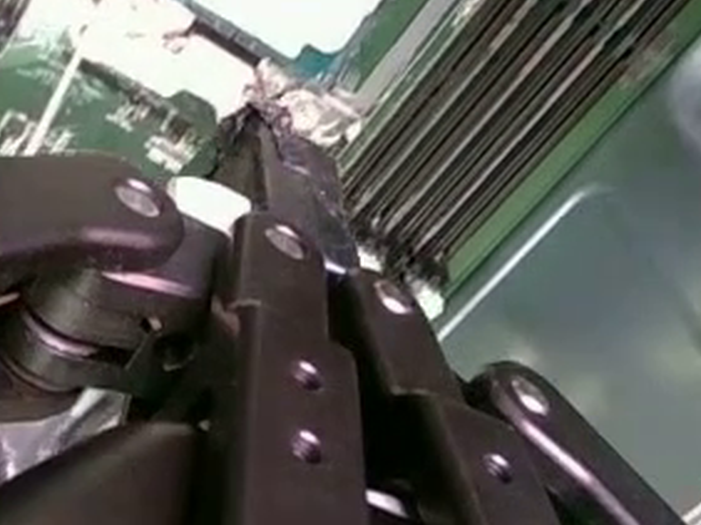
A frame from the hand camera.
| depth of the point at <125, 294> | 11 cm |
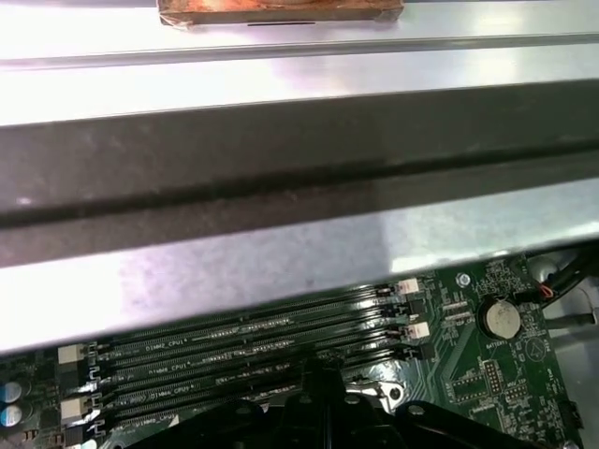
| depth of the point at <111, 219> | 3 cm |
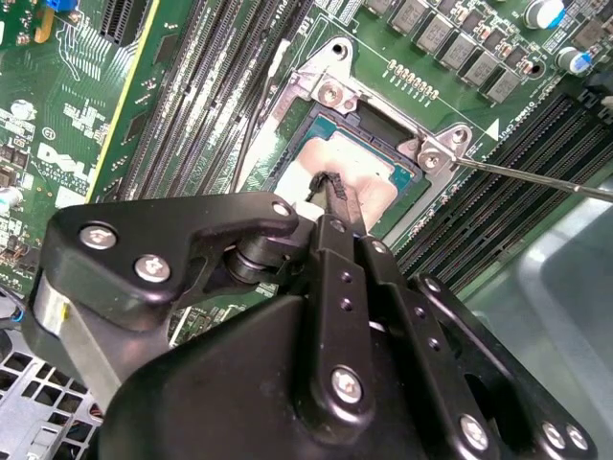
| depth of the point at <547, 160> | 15 cm |
